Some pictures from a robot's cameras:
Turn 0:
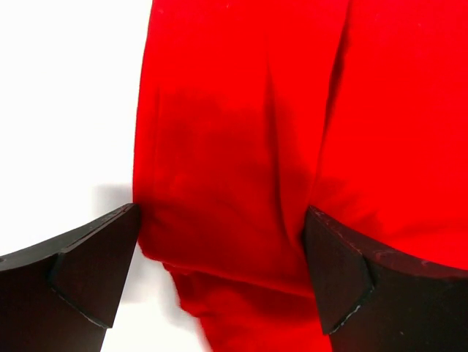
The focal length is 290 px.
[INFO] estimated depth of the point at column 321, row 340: 16.1 centimetres.
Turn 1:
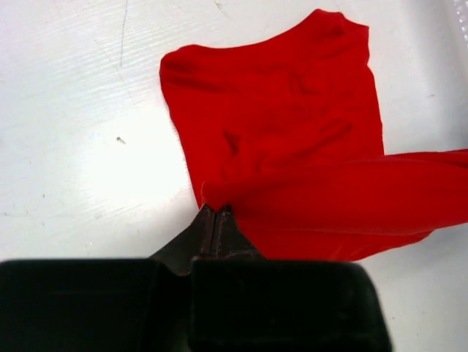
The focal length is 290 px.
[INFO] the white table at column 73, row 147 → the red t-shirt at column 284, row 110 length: 21.5 centimetres.
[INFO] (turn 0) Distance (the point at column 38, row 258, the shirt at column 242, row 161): 8.8 centimetres.
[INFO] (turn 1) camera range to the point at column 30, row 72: 27.5 centimetres.
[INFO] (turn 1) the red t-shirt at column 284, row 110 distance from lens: 30.0 centimetres.
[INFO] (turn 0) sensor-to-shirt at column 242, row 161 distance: 13.7 centimetres.
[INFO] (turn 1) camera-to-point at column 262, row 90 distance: 29.8 centimetres.
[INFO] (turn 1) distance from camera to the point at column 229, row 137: 29.2 centimetres.
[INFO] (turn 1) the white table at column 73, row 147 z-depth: 27.8 centimetres.
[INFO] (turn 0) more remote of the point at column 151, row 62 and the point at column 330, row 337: The point at column 151, row 62.
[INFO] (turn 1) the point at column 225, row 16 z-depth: 30.2 centimetres.
